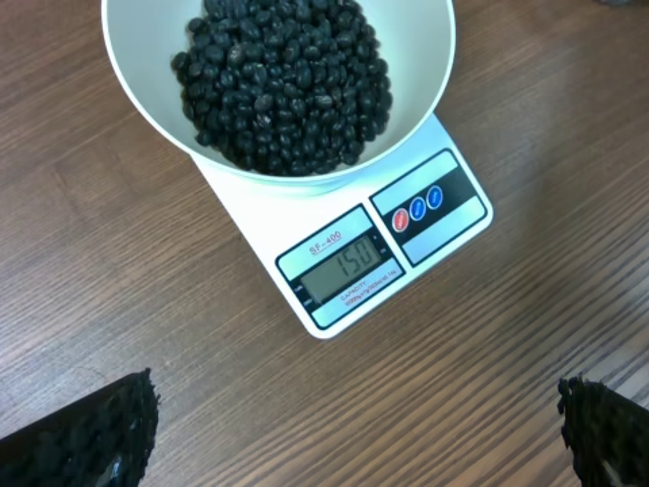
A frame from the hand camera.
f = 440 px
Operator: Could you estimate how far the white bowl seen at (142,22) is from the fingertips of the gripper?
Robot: My estimate: 22.7 cm.
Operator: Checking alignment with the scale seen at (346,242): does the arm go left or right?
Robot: Left, judging by the image.
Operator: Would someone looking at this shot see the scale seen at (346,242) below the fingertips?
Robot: No.
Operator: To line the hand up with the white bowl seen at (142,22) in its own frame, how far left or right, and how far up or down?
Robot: Move 11.7 cm left and 7.6 cm up.
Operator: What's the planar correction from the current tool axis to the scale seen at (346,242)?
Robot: You'd move 1.5 cm left and 5.2 cm down.
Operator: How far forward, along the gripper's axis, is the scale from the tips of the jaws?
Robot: Still 18.4 cm.
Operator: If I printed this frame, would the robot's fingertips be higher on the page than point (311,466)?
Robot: Yes.
